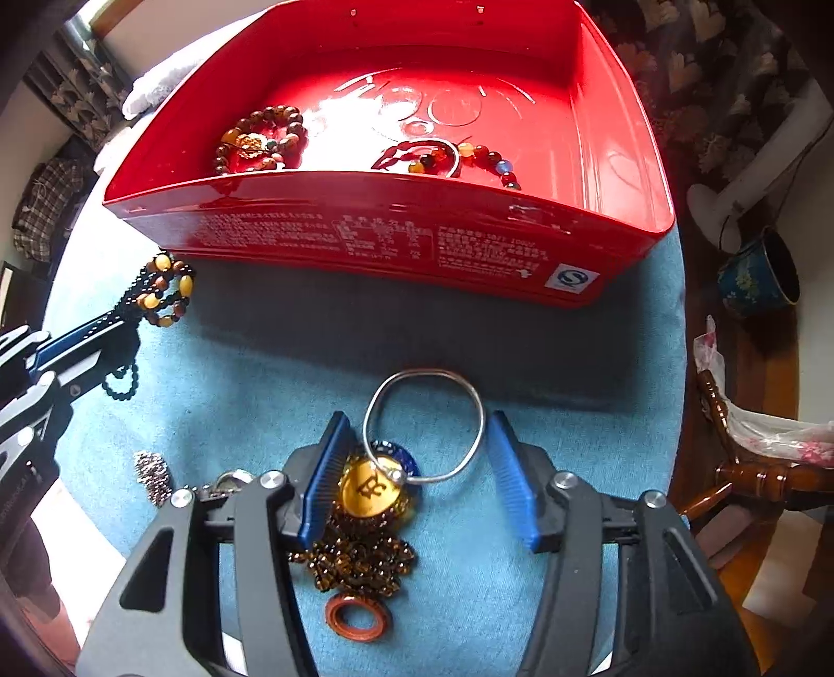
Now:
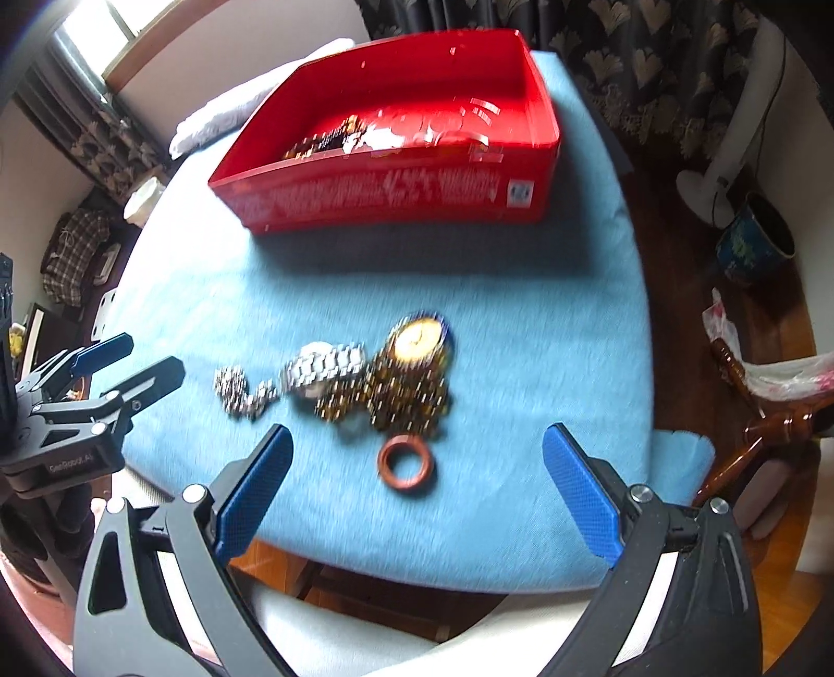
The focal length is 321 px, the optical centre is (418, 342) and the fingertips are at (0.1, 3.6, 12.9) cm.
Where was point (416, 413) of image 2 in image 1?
[370, 580]
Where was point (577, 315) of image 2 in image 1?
[599, 468]
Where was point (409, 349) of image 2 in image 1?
[361, 501]
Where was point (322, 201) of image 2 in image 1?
[247, 237]
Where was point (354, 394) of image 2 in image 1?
[291, 554]
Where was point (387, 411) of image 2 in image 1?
[334, 575]
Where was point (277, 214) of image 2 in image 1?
[193, 242]
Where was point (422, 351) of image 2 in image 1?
[379, 506]
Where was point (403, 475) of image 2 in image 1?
[355, 624]
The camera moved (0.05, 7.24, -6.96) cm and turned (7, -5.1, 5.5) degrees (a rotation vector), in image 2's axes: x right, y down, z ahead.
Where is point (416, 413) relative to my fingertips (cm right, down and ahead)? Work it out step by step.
In image 1: (370, 580)
Lens distortion: too large to triangulate
Depth by eye ≈ 16.0 cm
Right of the camera = (x - centre x) × depth / focal length = (416 - 418) × 16.0 / 321 = -0.1 cm
Down from the camera = (y - centre y) × depth / focal length = (413 - 342) × 16.0 / 321 = 3.5 cm
Offset = (right, down, depth) - fingertips = (-0.1, 3.5, 16.0) - (0.1, 3.6, 12.9) = (-0.2, -0.1, 3.1) cm
Between the fingers? no
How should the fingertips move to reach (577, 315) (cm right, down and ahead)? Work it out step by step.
In image 1: (599, 468)
Lens distortion: too large to triangulate
Depth by eye ≈ 16.7 cm
Right of the camera ≈ 9.0 cm
Down from the camera ≈ -1.5 cm
Offset = (right, down, depth) - fingertips = (9.0, -1.5, 16.7) - (0.1, 3.6, 12.9) = (8.9, -5.1, 3.8) cm
Between the fingers? no
